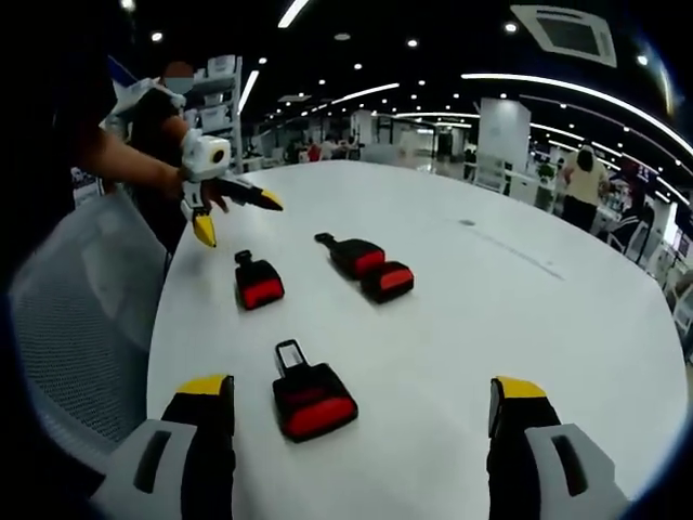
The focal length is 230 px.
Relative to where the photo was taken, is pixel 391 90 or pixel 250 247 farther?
pixel 391 90

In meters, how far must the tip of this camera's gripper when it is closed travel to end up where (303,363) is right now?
0.072

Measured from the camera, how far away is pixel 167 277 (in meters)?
0.307

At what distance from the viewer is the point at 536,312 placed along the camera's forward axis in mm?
234

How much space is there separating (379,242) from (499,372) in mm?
286

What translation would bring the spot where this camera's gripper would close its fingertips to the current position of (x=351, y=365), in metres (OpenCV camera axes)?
(-0.007, 0.023, 0.065)

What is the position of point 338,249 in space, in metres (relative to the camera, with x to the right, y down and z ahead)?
(-0.023, -0.027, 0.318)

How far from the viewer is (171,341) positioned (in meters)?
0.194

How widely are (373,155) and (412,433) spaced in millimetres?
1899

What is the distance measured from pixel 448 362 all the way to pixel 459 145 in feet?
22.479

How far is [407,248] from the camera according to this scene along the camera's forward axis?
0.379 metres

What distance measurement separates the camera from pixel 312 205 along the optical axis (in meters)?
0.599

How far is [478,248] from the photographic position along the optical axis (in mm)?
385

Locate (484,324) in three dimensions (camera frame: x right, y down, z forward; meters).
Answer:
(0.146, 0.062, 0.226)

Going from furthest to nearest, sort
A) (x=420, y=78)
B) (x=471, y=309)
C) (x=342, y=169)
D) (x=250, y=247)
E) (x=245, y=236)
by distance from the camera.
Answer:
(x=420, y=78)
(x=342, y=169)
(x=245, y=236)
(x=250, y=247)
(x=471, y=309)

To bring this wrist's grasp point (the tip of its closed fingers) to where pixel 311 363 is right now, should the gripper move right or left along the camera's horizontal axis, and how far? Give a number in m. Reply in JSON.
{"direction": "left", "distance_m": 0.043}

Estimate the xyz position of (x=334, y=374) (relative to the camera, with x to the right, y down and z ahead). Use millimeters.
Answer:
(-16, 79, 161)

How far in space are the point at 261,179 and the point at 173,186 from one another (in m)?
0.905

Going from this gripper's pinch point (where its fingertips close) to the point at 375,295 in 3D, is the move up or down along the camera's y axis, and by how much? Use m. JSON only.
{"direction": "up", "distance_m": 0.032}

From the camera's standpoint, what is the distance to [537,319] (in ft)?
0.735

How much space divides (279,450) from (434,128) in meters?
7.217

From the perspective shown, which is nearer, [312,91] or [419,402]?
[419,402]

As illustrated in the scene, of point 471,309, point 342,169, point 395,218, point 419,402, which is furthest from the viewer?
point 342,169

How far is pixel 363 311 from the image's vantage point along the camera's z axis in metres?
0.251

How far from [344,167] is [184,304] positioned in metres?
1.267

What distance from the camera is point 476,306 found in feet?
0.829
